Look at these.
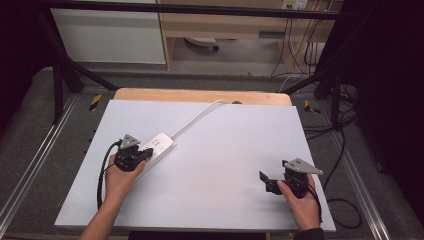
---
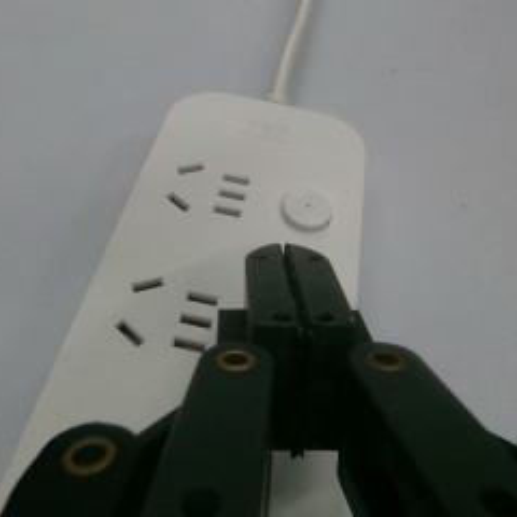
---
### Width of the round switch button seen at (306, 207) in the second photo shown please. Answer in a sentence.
The true width of the round switch button seen at (306, 207) in the second photo shown is 14 millimeters.

